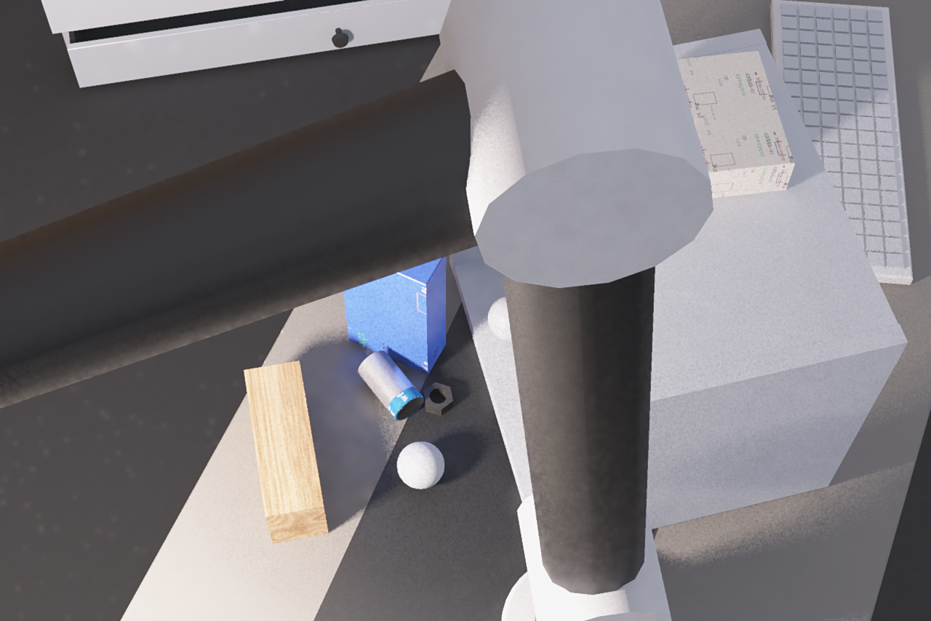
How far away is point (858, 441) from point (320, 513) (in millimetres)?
507

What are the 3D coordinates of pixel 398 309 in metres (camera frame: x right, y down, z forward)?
(-0.061, -0.001, 1.323)

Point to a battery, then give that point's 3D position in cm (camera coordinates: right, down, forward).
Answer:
(390,385), at (-6.9, 7.0, 136.2)

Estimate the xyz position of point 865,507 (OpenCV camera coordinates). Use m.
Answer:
(0.365, 0.180, 1.344)

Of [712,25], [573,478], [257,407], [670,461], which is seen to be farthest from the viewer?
[712,25]

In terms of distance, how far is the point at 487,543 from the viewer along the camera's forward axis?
4.327 feet

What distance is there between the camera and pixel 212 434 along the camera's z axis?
2.064m

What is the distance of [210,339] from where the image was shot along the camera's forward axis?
2.142m

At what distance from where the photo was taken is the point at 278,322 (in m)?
2.158

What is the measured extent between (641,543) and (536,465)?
168 millimetres

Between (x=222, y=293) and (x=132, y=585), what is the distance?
4.554 ft

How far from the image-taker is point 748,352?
3.653ft

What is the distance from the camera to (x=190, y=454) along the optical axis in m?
2.048

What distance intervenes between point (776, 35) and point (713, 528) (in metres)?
0.585

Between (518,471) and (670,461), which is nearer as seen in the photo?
(670,461)

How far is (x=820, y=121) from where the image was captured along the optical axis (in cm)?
155.2

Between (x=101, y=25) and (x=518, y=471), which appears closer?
(x=518, y=471)

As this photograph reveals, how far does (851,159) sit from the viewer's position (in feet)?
4.999

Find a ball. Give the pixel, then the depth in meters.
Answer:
[420, 465], 1.312 meters
